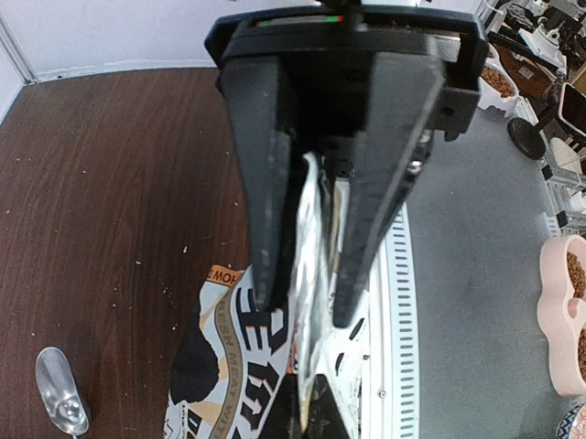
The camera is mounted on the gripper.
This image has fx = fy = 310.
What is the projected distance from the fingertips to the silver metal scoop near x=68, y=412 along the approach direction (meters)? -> 0.078 meters
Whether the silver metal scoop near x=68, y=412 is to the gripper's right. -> no
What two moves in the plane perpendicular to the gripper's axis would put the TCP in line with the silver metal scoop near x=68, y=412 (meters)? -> left: 0.293 meters, then down: 0.230 meters
